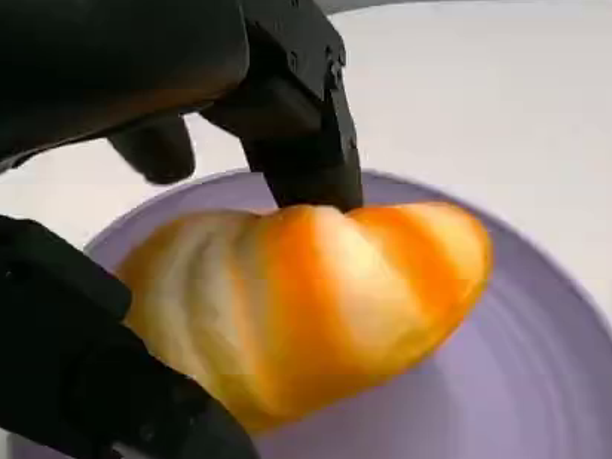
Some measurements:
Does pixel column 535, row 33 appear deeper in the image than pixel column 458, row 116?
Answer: Yes.
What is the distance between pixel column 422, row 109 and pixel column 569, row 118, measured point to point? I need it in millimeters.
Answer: About 79 mm apart.
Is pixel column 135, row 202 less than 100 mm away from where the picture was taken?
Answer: No.
